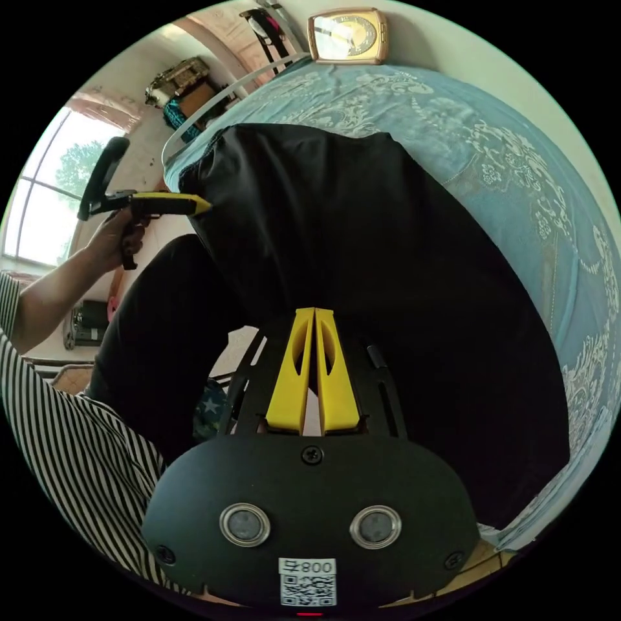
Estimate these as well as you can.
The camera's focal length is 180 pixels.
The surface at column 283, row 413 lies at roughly 6 cm from the camera.
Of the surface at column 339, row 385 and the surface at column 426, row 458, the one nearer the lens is the surface at column 426, row 458.
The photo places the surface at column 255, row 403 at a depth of 7 cm.
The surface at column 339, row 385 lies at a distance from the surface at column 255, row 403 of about 4 cm.
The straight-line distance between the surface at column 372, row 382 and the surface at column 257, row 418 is 5 cm.
